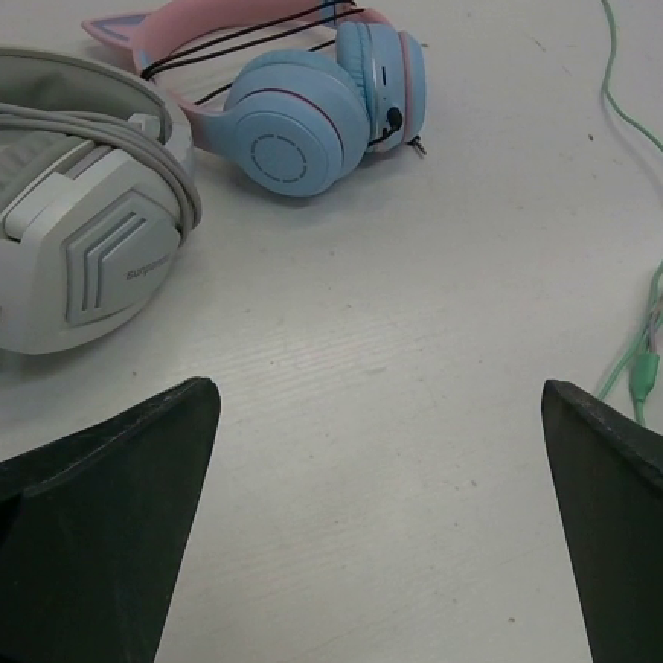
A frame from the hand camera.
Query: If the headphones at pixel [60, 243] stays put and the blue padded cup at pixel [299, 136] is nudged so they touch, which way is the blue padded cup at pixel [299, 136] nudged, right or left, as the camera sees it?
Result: left
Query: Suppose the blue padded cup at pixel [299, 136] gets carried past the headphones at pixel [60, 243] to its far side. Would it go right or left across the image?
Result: left
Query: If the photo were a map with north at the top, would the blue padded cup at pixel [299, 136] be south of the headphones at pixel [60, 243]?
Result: no
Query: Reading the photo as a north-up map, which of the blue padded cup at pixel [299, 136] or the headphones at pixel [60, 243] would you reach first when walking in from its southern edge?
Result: the headphones
